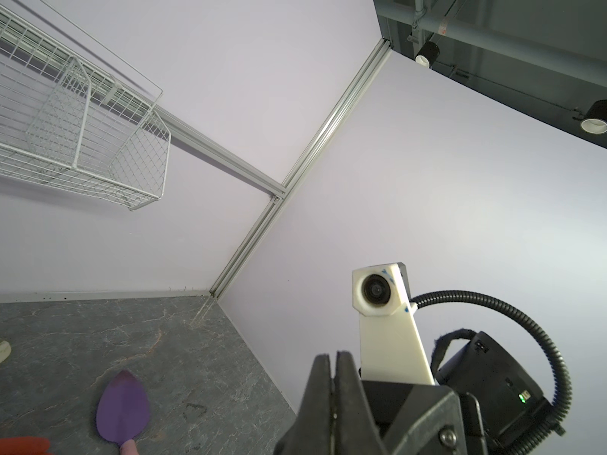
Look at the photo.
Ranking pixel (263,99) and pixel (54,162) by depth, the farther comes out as pixel (263,99).
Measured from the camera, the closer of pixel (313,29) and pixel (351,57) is pixel (313,29).
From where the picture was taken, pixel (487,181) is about 608 mm away.
